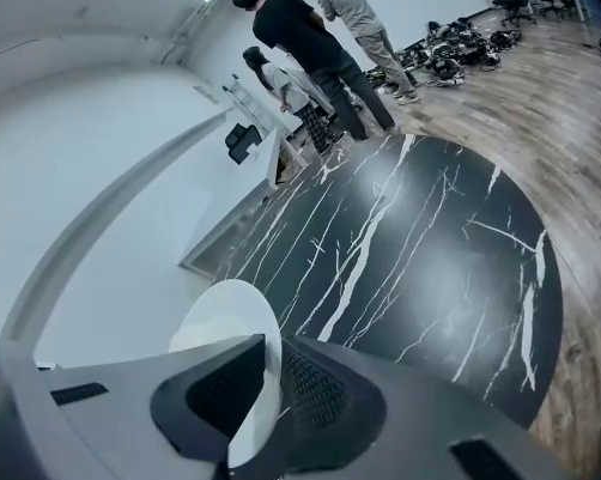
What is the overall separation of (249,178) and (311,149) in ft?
6.880

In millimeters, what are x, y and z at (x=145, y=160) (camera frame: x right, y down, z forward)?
(-1359, -728, 1187)

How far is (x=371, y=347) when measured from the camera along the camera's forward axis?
187 mm

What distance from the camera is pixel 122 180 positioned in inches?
37.81

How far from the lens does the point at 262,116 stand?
353.7cm

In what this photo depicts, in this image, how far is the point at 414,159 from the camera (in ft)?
0.970

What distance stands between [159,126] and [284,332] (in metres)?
2.349

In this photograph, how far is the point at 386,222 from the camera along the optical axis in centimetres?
27.3

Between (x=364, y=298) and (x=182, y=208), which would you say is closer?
(x=364, y=298)

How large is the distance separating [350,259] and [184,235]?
1.476 m

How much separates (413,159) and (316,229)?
0.756ft

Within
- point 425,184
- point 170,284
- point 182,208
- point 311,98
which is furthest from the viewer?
point 311,98

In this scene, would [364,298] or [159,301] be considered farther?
[159,301]

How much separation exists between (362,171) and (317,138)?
6.746 feet

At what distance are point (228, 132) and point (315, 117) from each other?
1697 millimetres

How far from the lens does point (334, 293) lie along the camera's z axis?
10.40 inches

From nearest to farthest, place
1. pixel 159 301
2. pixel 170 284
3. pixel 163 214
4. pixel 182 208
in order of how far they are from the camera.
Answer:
pixel 159 301 < pixel 170 284 < pixel 163 214 < pixel 182 208

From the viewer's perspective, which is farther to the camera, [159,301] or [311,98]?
[311,98]

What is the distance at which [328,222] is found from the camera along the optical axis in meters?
0.364

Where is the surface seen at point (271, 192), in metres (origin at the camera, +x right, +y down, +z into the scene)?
(-0.127, -0.213, 0.777)

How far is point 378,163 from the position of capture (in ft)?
1.173

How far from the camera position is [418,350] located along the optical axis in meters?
0.155

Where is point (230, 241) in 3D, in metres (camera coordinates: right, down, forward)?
(-0.688, 0.011, 1.688)
